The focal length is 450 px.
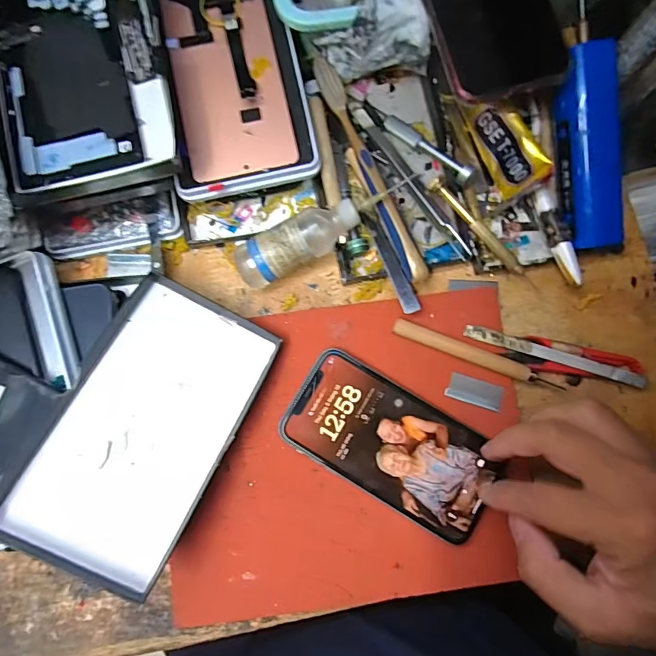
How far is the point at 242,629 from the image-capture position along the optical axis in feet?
0.991

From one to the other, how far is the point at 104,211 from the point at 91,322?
8.3cm

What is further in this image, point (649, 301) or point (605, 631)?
point (649, 301)

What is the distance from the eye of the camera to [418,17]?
0.949ft

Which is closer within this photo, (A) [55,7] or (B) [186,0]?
(A) [55,7]

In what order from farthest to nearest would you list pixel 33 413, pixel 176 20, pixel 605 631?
pixel 176 20 > pixel 33 413 > pixel 605 631

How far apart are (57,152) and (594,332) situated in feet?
1.270

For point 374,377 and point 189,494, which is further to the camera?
point 374,377

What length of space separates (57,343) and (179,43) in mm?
221

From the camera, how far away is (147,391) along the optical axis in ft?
0.984

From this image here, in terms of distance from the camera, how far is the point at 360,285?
0.337m

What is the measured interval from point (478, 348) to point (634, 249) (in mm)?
147

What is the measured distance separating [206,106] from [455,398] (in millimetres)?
268

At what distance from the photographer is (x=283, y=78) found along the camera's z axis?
1.010 feet

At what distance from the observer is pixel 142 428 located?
0.956ft

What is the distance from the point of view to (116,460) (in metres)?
0.281

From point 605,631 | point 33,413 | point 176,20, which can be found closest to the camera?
point 605,631

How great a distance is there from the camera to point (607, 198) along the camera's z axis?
30.4 cm

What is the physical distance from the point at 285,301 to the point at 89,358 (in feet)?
0.450

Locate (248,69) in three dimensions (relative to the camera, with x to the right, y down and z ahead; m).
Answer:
(-0.055, -0.177, 0.306)

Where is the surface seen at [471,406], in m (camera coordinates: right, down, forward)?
(0.103, 0.056, 0.321)

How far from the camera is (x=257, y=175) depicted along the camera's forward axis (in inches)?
11.98

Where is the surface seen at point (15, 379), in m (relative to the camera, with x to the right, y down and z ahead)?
(-0.200, 0.033, 0.286)
